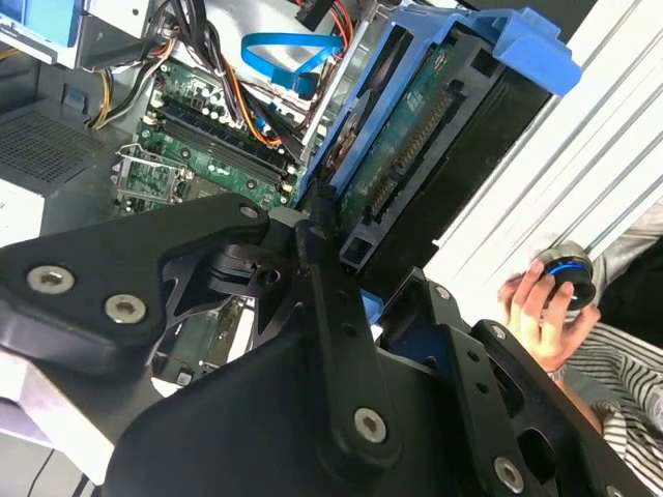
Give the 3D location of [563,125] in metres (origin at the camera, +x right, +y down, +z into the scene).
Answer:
(0.241, -0.124, 0.420)

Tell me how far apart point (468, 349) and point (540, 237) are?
0.450 metres

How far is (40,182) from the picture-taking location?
316 millimetres

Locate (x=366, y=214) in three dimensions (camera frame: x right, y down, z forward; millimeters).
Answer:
(11, -9, 124)

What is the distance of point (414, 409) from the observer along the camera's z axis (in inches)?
3.25

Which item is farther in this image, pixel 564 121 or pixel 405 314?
pixel 564 121

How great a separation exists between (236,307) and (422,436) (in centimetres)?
47.2

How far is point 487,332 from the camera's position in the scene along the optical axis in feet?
0.393

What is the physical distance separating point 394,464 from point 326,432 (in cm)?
1.1

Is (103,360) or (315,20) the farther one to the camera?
(315,20)

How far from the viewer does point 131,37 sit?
1.014 feet

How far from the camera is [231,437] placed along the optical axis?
0.205 ft

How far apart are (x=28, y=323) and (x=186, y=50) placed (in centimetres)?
38.1

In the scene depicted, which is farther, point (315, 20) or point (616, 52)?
point (616, 52)

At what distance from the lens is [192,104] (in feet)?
1.303

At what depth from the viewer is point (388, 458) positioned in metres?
0.062

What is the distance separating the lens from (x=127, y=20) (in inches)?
9.33

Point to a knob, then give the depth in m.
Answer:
(569, 278), 0.467 m
